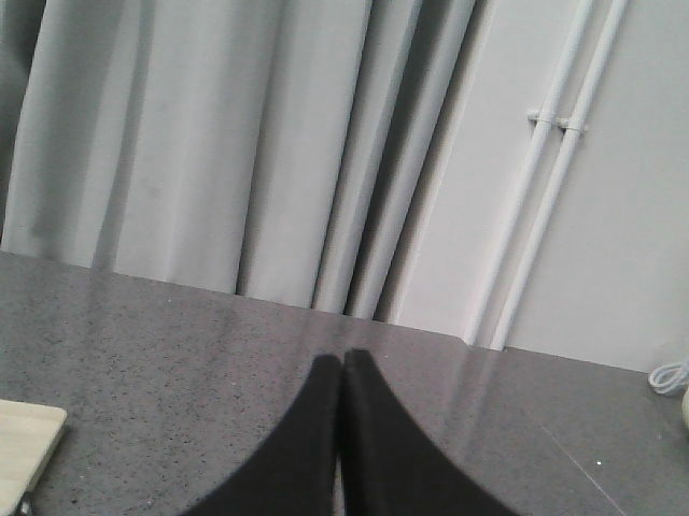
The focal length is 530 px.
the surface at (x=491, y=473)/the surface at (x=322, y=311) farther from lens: The surface at (x=322, y=311)
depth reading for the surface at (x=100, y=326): 547 millimetres
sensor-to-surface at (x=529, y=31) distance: 722 millimetres
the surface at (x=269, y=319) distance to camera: 685 millimetres
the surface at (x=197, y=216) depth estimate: 702 millimetres
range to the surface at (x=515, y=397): 659 millimetres
